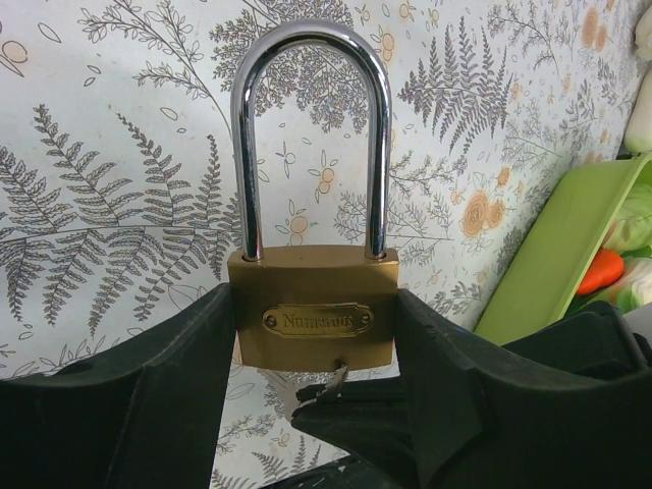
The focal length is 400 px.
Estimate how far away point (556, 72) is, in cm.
41.6
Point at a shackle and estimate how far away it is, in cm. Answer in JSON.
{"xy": [307, 31], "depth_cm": 10.2}
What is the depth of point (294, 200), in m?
0.24
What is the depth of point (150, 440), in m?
0.07
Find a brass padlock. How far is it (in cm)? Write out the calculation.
Location: (316, 305)
Edges: (312, 20), (312, 371)
Apparent size = 371 - 20 = 351 px
Actual size ≈ 11.1 cm
Depth = focal length * actual size / apparent size = 400 * 11.1 / 351 = 12.6 cm
